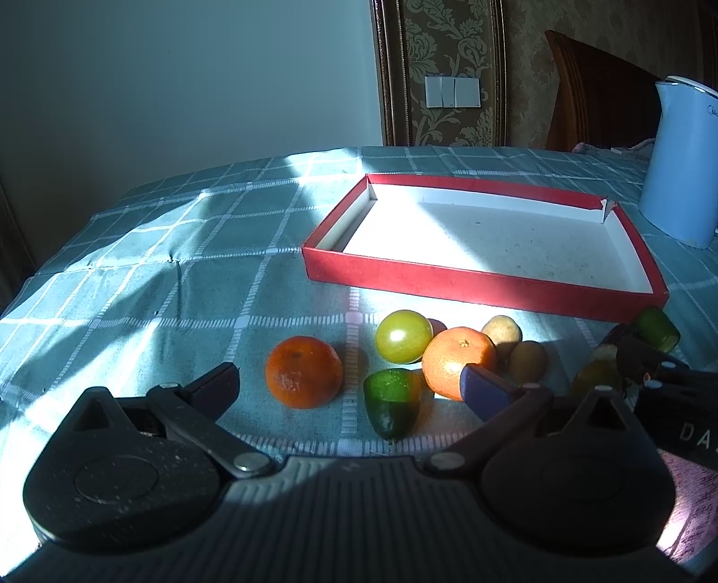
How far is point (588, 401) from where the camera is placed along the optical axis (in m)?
0.073

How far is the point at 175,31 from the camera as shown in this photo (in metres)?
0.595

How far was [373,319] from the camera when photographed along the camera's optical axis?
0.822 ft

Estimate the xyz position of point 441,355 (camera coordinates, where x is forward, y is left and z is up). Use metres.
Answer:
(0.177, -0.050, -0.039)

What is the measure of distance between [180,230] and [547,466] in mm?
473

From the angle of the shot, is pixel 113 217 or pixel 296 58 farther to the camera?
pixel 296 58

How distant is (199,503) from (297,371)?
132 mm

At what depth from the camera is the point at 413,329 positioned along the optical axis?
19.9 cm

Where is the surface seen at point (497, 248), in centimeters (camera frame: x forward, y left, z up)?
(30.7, -14.6, 3.5)

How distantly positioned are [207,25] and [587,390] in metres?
0.994

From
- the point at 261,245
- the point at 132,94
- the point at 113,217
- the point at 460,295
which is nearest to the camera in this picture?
the point at 460,295

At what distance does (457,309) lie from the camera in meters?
0.249

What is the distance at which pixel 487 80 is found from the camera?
784 millimetres

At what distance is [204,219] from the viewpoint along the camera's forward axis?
439 mm

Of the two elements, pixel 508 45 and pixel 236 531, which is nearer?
pixel 236 531

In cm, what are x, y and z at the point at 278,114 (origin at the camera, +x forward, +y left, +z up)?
(79.4, 19.0, 44.9)

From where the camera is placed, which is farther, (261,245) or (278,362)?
(261,245)

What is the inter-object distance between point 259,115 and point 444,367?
0.837 metres

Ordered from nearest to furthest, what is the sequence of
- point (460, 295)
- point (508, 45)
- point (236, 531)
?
point (236, 531) → point (460, 295) → point (508, 45)

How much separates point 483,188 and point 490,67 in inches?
27.30

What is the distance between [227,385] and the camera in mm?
119

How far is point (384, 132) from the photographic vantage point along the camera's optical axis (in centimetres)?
81.1

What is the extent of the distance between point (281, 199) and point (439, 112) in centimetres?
60.7
